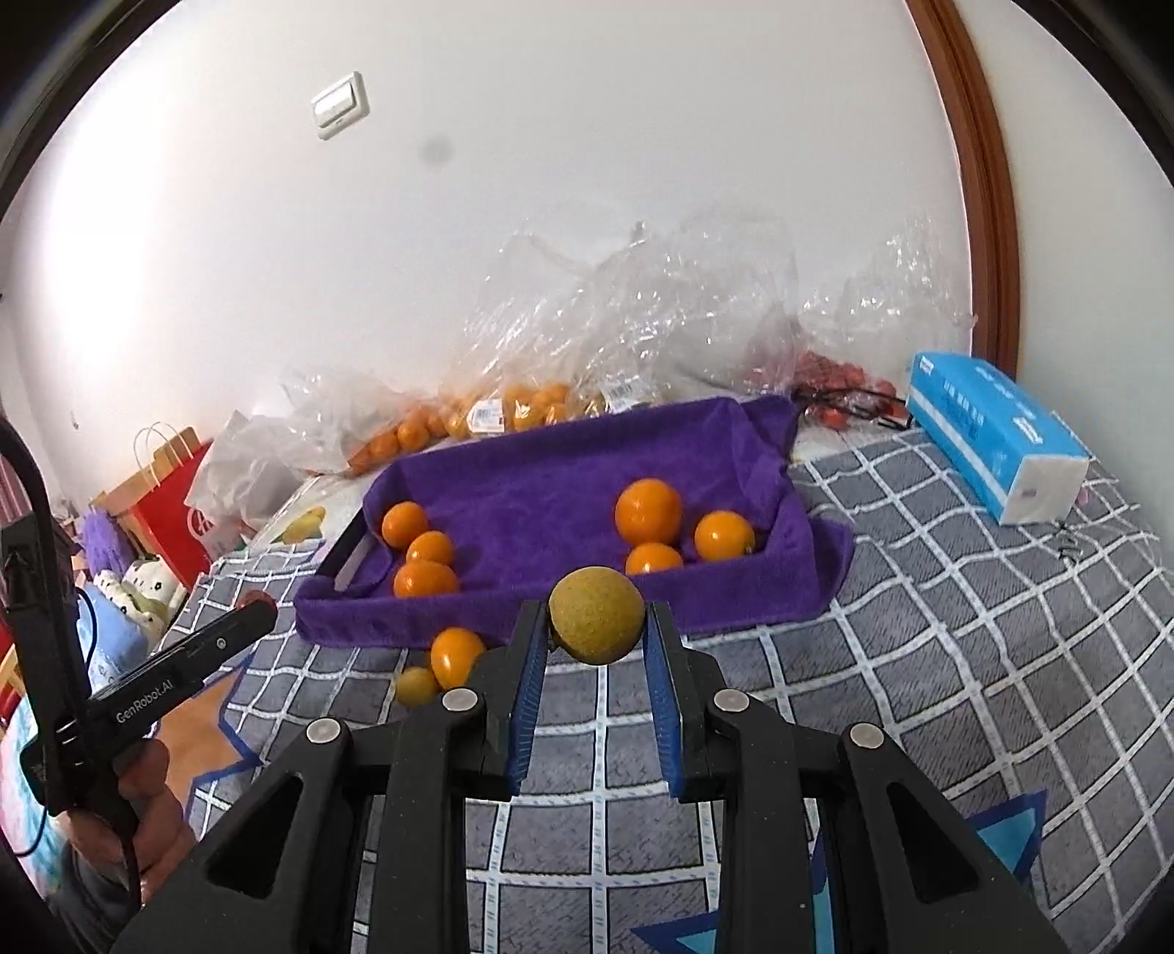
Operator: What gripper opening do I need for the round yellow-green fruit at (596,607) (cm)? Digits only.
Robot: 2.4
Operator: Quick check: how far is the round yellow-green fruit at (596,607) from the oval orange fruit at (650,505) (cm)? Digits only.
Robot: 15.8
